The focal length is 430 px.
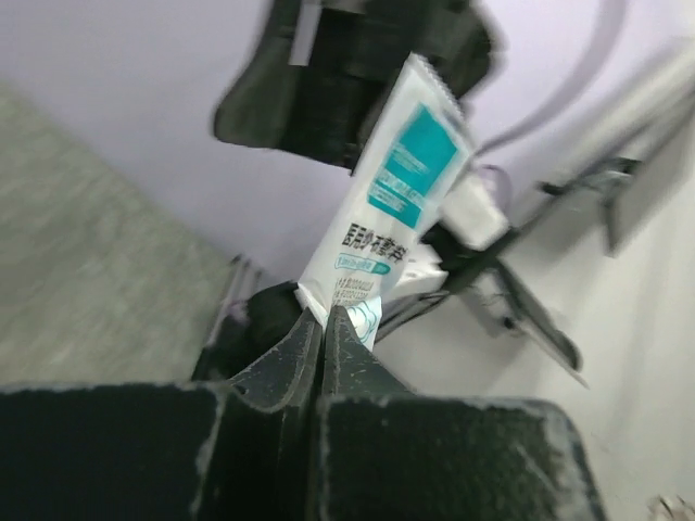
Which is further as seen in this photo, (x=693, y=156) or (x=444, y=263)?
(x=693, y=156)

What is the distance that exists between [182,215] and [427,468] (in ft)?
2.595

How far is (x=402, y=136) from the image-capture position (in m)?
0.121

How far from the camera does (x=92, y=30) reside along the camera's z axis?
62.4 centimetres

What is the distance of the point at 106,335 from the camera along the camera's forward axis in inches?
18.09

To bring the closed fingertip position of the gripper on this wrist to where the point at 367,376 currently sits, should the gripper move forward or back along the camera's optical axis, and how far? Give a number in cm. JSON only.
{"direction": "back", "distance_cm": 6.5}

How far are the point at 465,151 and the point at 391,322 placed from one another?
28.34 inches

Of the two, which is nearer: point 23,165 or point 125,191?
point 23,165

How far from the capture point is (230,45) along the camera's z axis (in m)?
0.641

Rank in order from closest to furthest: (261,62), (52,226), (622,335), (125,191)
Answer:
1. (261,62)
2. (52,226)
3. (125,191)
4. (622,335)

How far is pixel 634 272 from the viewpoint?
3.173 ft

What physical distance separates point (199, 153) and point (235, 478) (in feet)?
2.439

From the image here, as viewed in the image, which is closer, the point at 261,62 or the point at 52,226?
the point at 261,62

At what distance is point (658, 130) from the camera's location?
63.6 cm

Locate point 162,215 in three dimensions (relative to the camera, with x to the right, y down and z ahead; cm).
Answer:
(-30.4, -7.9, 70.1)

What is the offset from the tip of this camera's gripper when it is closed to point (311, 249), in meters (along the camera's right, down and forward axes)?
(-0.061, -0.045, 0.672)

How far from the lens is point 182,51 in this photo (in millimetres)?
642

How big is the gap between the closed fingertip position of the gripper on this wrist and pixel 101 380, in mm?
375

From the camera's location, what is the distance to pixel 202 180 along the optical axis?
2.421 feet

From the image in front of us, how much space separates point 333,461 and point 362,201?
98 millimetres

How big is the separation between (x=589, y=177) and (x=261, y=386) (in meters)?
0.715

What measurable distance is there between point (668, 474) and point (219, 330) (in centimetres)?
142.1

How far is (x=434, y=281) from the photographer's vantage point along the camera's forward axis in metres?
0.562

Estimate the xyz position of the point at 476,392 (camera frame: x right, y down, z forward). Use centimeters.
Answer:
(34.4, 34.1, 111.8)

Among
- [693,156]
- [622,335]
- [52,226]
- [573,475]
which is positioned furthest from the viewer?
[622,335]

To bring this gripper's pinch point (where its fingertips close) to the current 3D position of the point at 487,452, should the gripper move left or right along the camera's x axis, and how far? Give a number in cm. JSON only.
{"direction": "right", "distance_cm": 1.6}

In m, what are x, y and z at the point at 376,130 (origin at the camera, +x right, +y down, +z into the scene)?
(0.008, -0.036, 0.114)
